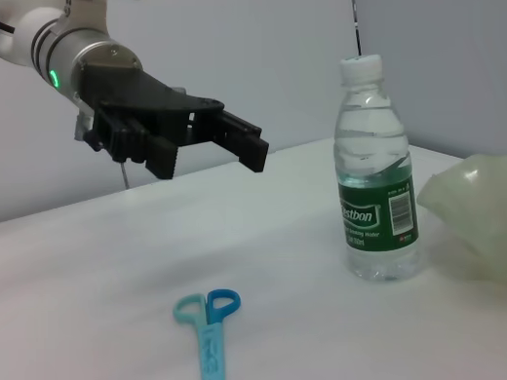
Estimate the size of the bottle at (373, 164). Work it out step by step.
Real span ~ 17.8 cm
Edge pixels: (360, 56), (387, 280)
Span in the image = sqrt((387 - 360)**2 + (280 - 56)**2) = 226 px
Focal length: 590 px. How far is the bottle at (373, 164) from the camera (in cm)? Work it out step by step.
Distance from the camera = focal length * real span / span in the image = 590 * 17.8 / 226 = 46.5 cm
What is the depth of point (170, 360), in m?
0.42
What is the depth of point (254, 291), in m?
0.49
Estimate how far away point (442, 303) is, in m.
0.43
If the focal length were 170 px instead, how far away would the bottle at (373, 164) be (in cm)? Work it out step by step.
Distance from the camera = focal length * real span / span in the image = 170 * 17.8 / 226 = 13.4 cm
